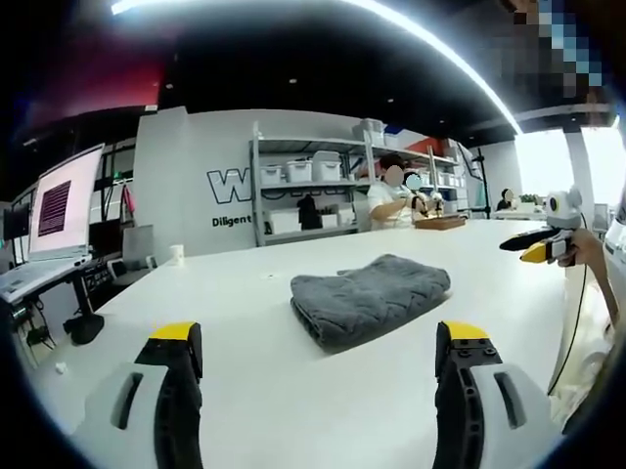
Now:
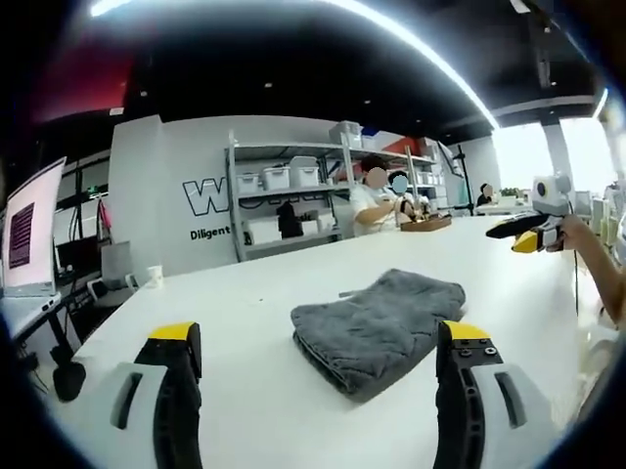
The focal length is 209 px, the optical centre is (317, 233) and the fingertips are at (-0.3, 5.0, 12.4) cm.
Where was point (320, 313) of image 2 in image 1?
[315, 282]
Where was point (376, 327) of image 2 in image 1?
[358, 295]
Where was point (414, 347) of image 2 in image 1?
[387, 314]
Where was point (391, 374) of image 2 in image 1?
[364, 333]
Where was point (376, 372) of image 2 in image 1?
[347, 327]
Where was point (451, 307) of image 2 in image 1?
[432, 289]
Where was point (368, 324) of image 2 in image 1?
[352, 293]
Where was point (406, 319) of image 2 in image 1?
[387, 292]
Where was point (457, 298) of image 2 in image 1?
[440, 282]
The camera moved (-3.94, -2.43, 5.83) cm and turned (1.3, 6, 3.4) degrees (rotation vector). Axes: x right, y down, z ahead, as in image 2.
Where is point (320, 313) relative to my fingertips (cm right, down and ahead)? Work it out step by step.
Match in image 1: (315, 282)
Lens distortion: too large to triangulate
Depth ≈ 29.6 cm
Right of the camera ≈ 0.5 cm
Down from the camera ≈ 11.9 cm
Offset = (right, down, depth) − fingertips = (0.5, 11.9, 29.6) − (-0.3, 5.0, 12.4) = (0.8, 6.9, 17.2) cm
Would the fingertips close on that exact spot? no
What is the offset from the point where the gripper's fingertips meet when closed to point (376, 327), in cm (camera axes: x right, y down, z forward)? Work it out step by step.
Match in image 1: (358, 295)
Lens distortion: too large to triangulate
Depth ≈ 23.8 cm
Right of the camera ≈ 7.4 cm
Down from the camera ≈ 11.9 cm
Offset = (right, down, depth) − fingertips = (7.4, 11.9, 23.8) − (-0.3, 5.0, 12.4) = (7.7, 6.9, 11.4) cm
Would the fingertips close on that exact spot? no
